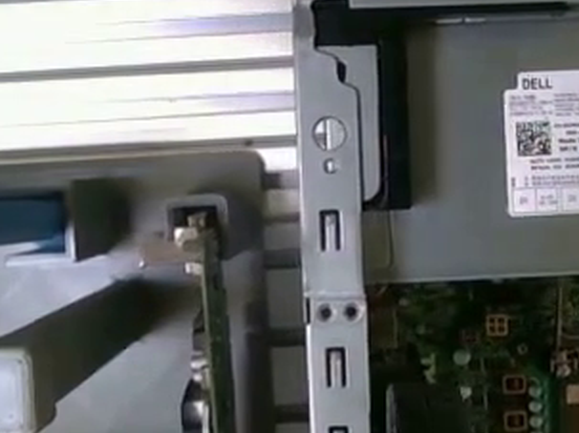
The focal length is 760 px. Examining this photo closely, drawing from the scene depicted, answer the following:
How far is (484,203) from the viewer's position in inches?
8.59

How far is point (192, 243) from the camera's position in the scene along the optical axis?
0.284 metres

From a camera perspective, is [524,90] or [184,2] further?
[184,2]

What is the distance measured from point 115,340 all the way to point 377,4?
0.693 ft

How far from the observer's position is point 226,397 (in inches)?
12.99

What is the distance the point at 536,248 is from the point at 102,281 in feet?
0.778

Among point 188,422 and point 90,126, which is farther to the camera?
point 90,126

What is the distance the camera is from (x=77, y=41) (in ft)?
1.269

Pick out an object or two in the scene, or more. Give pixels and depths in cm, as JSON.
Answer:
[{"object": "ram", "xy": [209, 340], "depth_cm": 30.6}]

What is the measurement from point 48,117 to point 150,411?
0.509ft

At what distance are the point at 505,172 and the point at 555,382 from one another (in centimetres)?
18.2

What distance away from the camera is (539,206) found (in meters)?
0.217

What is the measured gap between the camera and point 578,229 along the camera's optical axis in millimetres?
216

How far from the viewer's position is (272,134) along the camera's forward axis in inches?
14.96

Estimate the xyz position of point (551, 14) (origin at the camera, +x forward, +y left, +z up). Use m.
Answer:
(0.212, -0.077, 0.059)

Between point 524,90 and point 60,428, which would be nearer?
point 524,90

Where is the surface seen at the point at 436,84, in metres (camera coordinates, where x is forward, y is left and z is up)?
(0.217, -0.043, 0.039)

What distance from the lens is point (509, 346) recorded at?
360mm
